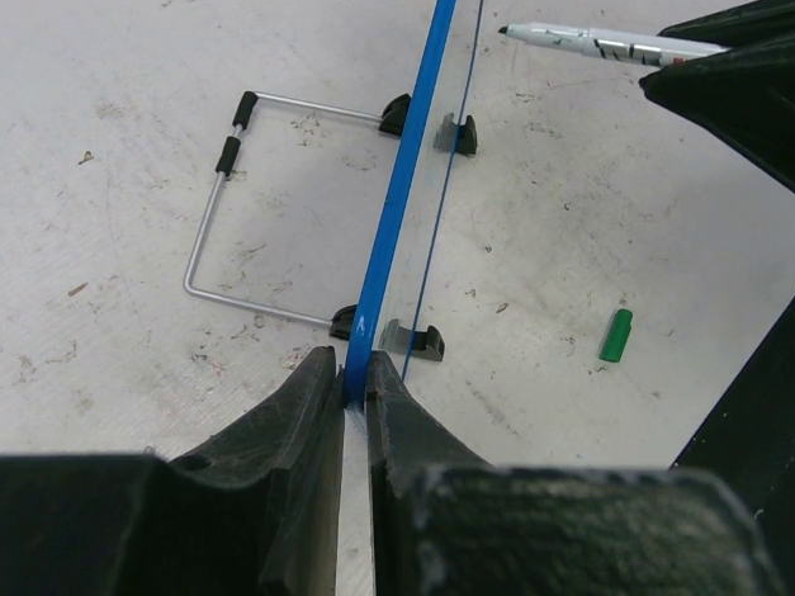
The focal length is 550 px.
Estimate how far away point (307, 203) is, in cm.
38.1
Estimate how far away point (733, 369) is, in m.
0.403
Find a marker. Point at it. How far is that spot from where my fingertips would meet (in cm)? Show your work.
Where the fingertips would meet: at (352, 361), depth ≈ 14.9 cm
Marker: at (614, 45), depth ≈ 20.3 cm
Ahead = object depth − fingertip depth = 20.3 − 14.9 = 5.4 cm
Right of the fingertips ≈ 9.6 cm
Down from the fingertips ≈ -11.2 cm
Straight-line distance = √(ahead² + right² + down²) = √(5.4² + 9.6² + (-11.2)²) = 15.7 cm
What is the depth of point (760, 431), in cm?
38.8
